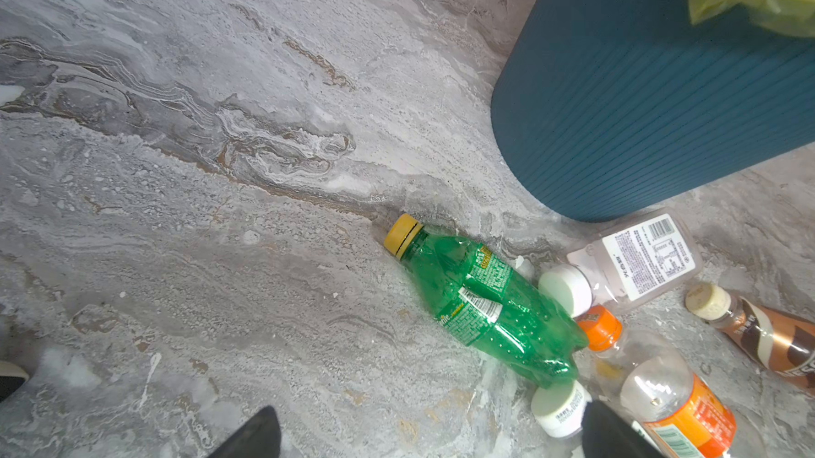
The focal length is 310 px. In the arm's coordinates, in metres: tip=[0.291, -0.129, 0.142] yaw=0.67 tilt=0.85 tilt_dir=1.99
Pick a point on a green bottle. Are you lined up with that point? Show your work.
Green bottle: at (490, 308)
Going straight down, the gripper lands at: (375, 393)
Gap right in the image ≈ 0.067 m
Gap up in the image ≈ 0.049 m
Image right, in the arm's axes = (cos(yaw), sin(yaw)) = (cos(0.67), sin(0.67)) = (0.784, 0.621)
Image up, in the arm's axes = (-sin(yaw), cos(yaw)) = (-0.621, 0.784)
Move = gap right × image right + gap up × image up = 0.067 × (0.784, 0.621) + 0.049 × (-0.621, 0.784) = (0.022, 0.080) m
Target = tip + move = (0.291, -0.129) + (0.022, 0.080) = (0.313, -0.049) m
Length of the move = √(0.022² + 0.080²) = 0.083 m
Lined up (within 0.02 m)? 0.083 ≥ 0.02, so no
